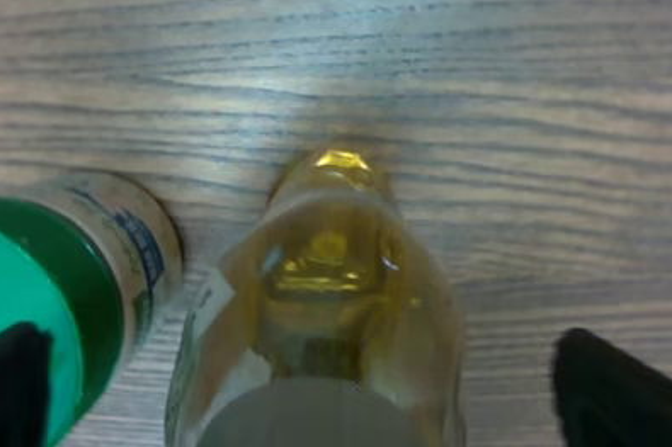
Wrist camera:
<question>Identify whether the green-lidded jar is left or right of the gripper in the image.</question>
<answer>left</answer>
